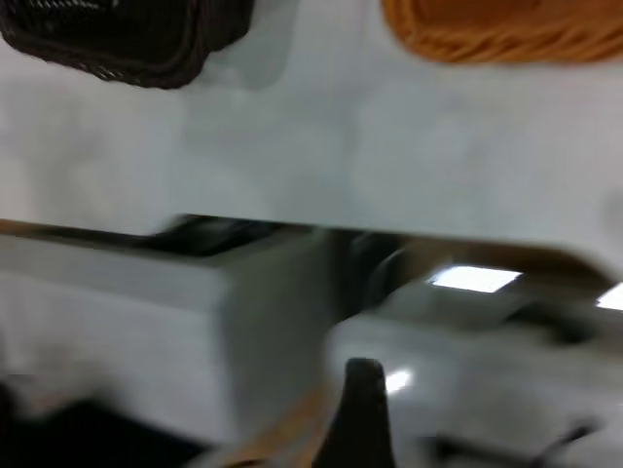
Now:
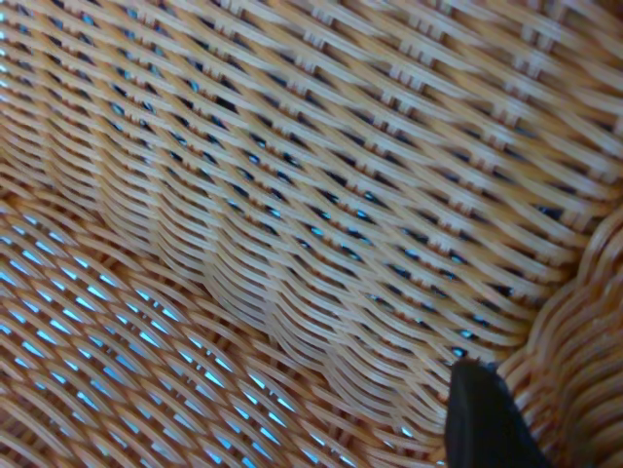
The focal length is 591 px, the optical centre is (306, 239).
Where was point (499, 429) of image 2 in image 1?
on the gripper
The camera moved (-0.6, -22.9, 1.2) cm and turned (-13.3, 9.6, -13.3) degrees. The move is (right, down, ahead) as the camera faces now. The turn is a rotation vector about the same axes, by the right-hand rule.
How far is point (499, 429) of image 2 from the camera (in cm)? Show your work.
Match in image 1: it moves with the camera, so can't triangulate
Depth by eye ≈ 9.6 cm
